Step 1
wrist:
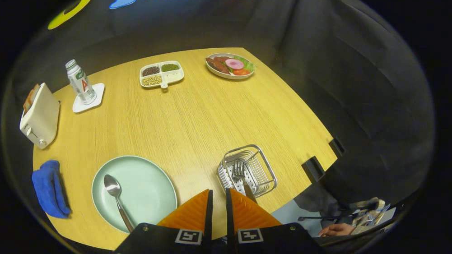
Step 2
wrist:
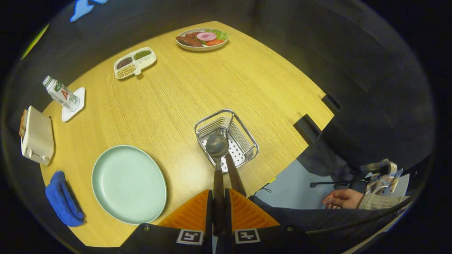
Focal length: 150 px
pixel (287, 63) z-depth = 504 mm
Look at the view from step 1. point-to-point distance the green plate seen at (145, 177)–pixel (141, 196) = 49 mm
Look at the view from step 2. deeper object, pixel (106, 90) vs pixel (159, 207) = pixel (106, 90)
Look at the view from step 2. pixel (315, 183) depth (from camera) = 978 mm
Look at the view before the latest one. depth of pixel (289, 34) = 686 mm
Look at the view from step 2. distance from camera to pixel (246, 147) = 297 mm
